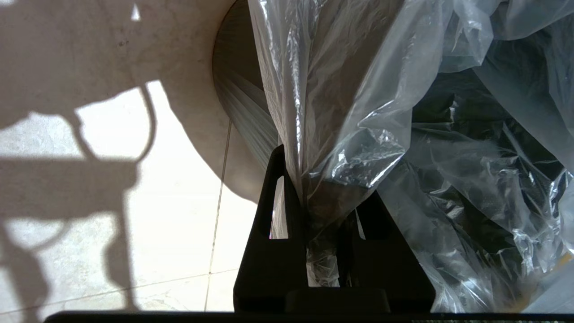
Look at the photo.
Pixel x=162, y=53 is how far from the camera? Answer in centimetres. Roughly is fine. Just the number.
32
distance from camera to pixel x=154, y=54? Answer in centimetres. Roughly is fine. Just the number.
32
What's the distance to pixel x=166, y=235 from the camera position? Answer in centimetres. Roughly is fine. Just the number.
41
Give the depth of pixel x=114, y=44 relative to the camera. Answer in centimetres. Roughly is fine. Just the number.
30
